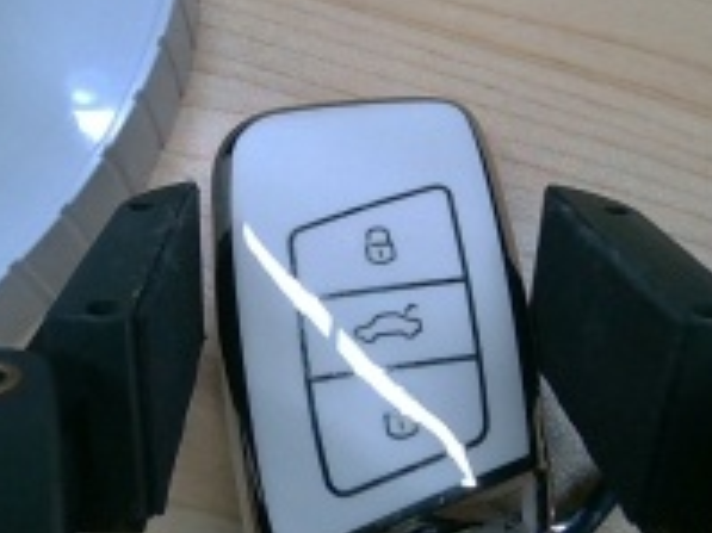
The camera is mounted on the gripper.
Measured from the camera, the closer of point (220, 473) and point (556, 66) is point (220, 473).
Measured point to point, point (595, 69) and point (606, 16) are 0.012m apart.
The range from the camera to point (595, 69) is 0.135m.
